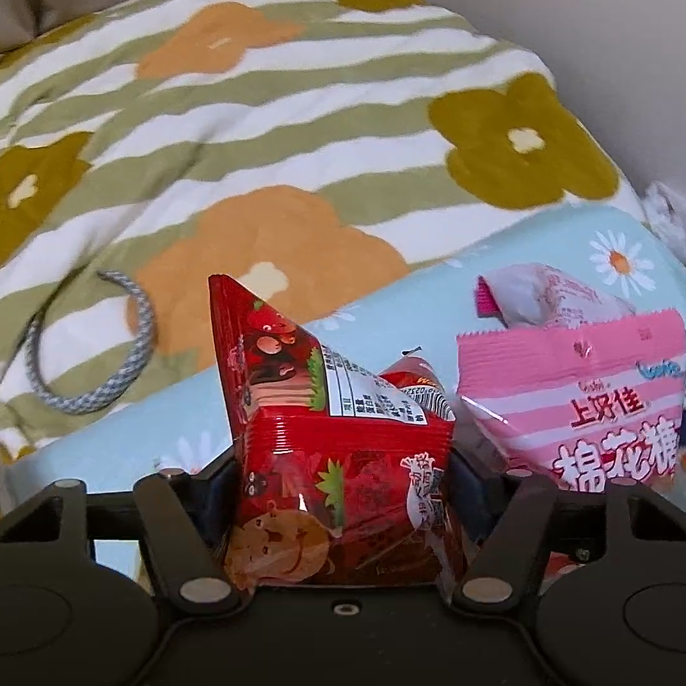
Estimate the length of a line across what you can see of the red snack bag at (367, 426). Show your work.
Physical size: about 6.0 cm
Edges: (233, 434), (452, 422)
Apparent size = sqrt((452 - 233)^2 + (434 - 422)^2) = 219 px
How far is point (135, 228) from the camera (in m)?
0.488
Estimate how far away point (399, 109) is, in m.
0.606
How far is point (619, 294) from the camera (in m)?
0.267
